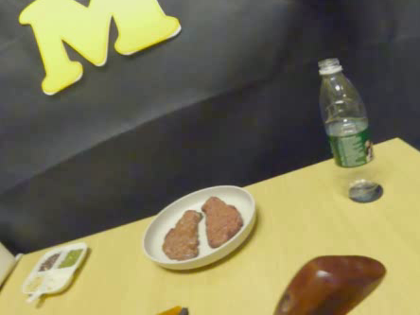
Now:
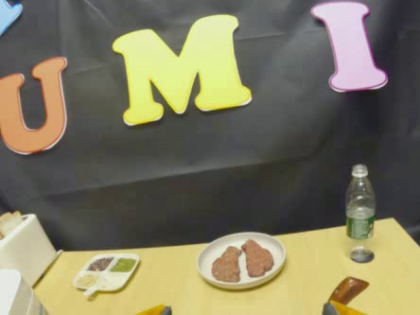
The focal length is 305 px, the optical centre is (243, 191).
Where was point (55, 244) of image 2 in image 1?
[11, 248]
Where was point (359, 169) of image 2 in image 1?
[329, 65]
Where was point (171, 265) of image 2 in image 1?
[122, 248]
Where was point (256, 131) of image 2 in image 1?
[196, 62]
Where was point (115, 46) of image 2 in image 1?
[22, 19]
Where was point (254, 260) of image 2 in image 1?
[217, 223]
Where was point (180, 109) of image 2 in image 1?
[100, 60]
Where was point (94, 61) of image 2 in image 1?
[4, 40]
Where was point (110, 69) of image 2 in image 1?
[20, 43]
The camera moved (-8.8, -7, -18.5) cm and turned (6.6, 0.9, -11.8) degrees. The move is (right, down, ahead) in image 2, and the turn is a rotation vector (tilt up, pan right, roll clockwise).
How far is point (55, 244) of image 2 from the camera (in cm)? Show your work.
Same point in image 1: (11, 248)
Lens distortion: too large to triangulate
Estimated depth ~ 85.2 cm
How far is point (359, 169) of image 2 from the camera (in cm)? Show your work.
Same point in image 1: (329, 65)
Lens distortion: too large to triangulate
Estimated depth ~ 55.9 cm
